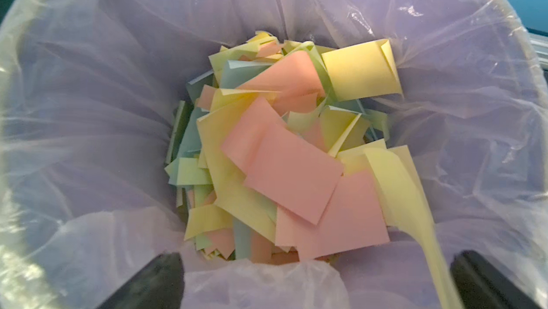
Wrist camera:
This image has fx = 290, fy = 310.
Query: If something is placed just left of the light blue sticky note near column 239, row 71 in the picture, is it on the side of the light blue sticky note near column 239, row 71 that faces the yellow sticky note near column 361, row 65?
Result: no
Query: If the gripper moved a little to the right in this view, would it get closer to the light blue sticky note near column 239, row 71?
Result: no
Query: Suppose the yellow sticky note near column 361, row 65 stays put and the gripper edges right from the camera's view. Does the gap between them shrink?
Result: yes
